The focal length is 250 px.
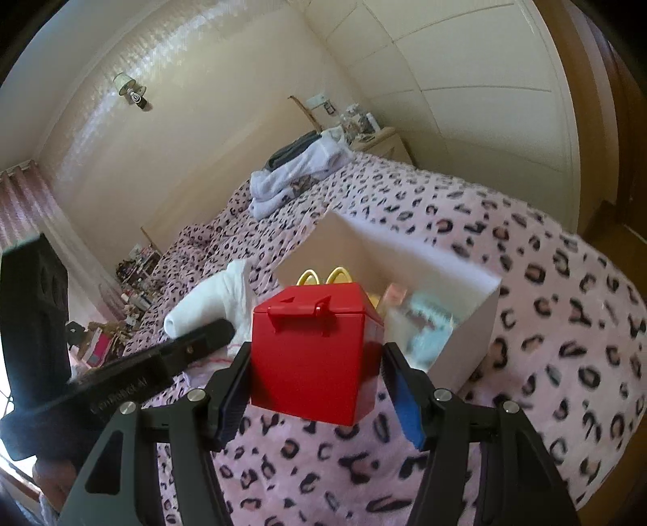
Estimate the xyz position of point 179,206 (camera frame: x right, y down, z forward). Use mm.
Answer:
(-1091, -570, 1676)

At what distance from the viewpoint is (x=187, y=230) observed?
128.0 centimetres

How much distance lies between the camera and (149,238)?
1.740 m

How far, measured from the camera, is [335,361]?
8.6 cm

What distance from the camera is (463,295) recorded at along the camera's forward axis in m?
0.191

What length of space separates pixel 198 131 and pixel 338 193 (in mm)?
1424

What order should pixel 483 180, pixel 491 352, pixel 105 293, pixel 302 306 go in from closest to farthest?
pixel 302 306
pixel 491 352
pixel 483 180
pixel 105 293

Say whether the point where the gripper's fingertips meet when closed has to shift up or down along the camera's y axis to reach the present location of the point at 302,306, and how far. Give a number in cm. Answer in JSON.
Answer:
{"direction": "up", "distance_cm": 2.7}

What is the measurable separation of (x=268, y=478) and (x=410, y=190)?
0.646 m

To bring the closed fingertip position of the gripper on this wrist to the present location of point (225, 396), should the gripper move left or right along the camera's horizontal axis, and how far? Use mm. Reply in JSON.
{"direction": "left", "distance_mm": 34}

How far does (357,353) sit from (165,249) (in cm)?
216.6

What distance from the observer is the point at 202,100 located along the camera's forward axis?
4.400ft

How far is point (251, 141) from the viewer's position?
1.570 meters

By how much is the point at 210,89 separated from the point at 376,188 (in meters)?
1.642

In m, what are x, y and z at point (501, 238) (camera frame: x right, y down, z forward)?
(0.287, -0.065, 0.310)

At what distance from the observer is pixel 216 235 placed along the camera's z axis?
4.033 feet

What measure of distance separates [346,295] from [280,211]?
992 mm

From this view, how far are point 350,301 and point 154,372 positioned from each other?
3.77 inches

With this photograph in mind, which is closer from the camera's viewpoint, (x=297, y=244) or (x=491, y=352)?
(x=491, y=352)

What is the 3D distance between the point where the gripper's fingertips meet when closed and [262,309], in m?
0.044

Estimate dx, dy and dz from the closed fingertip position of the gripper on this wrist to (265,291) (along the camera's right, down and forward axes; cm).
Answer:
(-13.4, -0.8, 48.2)

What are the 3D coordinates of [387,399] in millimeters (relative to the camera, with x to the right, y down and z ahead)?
(90, 154, 286)

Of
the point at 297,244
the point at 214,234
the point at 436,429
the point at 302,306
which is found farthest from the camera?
the point at 214,234

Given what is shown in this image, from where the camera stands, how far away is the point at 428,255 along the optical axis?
0.634ft

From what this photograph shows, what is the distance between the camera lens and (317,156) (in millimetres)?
952

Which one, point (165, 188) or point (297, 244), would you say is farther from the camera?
point (165, 188)
